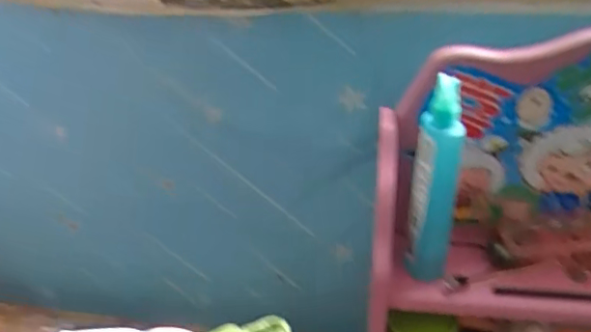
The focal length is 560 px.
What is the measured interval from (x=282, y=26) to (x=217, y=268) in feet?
1.302

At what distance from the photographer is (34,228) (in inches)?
33.93

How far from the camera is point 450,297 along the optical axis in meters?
0.546

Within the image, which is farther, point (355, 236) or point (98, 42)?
point (355, 236)

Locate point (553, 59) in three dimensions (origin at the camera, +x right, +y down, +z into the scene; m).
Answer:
(0.240, -0.099, 0.522)

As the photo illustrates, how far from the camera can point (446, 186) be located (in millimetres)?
510

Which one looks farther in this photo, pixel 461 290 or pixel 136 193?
pixel 136 193

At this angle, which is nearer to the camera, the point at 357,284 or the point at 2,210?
the point at 357,284

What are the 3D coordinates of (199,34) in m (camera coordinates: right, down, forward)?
(-0.103, -0.142, 0.605)

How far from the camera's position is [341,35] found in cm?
62.2

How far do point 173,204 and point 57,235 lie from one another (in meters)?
0.207

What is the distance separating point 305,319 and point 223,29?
44.6 cm

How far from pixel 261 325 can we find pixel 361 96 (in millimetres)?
349

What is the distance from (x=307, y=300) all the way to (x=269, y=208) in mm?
152

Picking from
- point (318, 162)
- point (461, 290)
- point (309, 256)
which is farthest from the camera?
point (309, 256)

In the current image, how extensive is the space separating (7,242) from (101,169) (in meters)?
0.230

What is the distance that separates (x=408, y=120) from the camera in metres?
0.584

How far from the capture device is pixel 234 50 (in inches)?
24.93

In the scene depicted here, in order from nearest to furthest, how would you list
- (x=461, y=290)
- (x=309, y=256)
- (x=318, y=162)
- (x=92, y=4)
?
(x=461, y=290) → (x=92, y=4) → (x=318, y=162) → (x=309, y=256)

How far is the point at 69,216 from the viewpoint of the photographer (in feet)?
2.759

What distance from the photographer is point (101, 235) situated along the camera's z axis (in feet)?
2.797

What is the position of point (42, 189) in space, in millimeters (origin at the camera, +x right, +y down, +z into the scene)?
(-368, 35, 819)

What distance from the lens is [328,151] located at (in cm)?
69.4
